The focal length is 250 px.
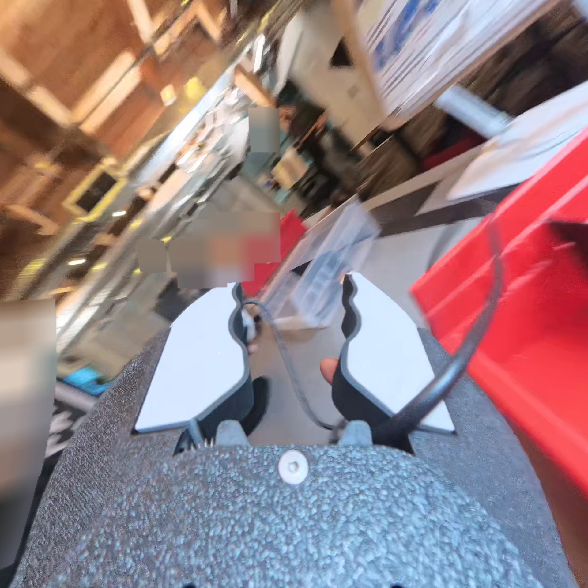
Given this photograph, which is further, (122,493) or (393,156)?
(393,156)

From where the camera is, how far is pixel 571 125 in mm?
292

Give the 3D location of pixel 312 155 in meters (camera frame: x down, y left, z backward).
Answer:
(-1.962, -0.262, -3.493)

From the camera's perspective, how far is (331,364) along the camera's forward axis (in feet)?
0.562

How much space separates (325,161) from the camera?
360.5 centimetres

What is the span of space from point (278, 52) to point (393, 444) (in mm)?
6590

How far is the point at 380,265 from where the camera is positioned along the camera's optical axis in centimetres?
46.5

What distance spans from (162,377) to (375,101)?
0.507 meters

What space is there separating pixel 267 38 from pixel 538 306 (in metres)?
5.054

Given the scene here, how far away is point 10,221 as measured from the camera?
9.580 feet

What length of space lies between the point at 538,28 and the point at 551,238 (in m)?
1.982

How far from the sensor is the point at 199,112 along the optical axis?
3.632m

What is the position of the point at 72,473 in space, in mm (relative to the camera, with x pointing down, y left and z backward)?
(38, 47, -52)

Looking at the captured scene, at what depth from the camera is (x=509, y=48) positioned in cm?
180.9

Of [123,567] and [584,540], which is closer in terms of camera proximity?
[123,567]

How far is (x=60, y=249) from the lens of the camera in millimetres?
3125

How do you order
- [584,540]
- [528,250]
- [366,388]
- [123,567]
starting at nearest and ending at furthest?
[123,567], [366,388], [584,540], [528,250]
